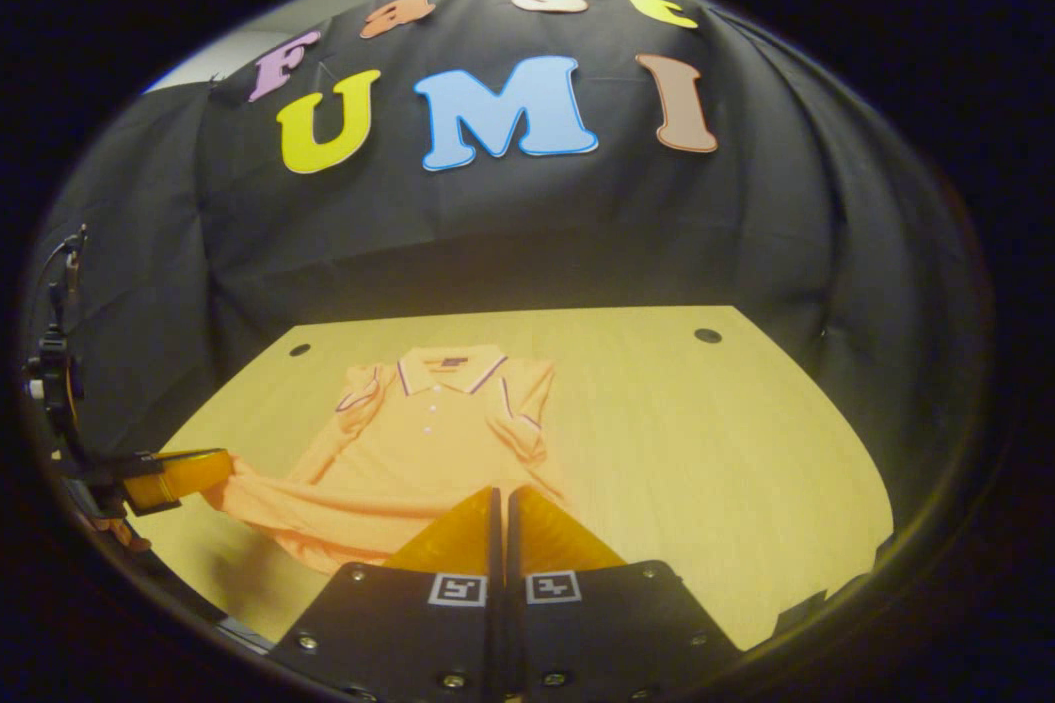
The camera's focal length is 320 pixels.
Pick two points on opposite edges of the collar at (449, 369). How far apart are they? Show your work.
True span ≈ 14.8 cm
Endpoints: (399, 372), (496, 368)
Apparent span = √((496 − 399)² + (372 − 368)²) = 97 px
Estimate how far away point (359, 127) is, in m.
0.488
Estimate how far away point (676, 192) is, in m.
0.506
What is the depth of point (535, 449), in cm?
30.2
